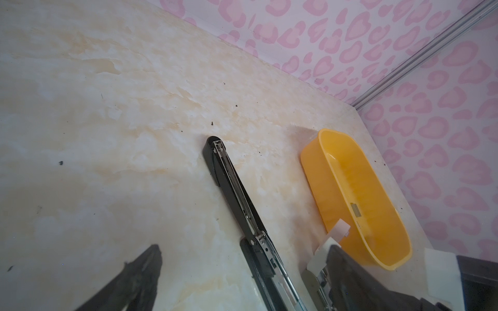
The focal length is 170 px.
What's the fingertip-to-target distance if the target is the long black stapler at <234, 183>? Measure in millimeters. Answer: Around 143 mm
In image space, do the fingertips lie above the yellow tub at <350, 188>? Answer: No
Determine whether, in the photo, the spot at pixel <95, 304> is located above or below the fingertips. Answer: Below
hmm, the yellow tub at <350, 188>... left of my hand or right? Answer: Right
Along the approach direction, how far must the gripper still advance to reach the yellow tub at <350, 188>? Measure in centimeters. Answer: Around 28.1 cm
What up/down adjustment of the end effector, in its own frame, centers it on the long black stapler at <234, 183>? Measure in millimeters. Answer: Down by 50 mm
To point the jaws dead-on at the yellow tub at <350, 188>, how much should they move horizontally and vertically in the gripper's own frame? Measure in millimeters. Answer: Right by 268 mm and down by 171 mm
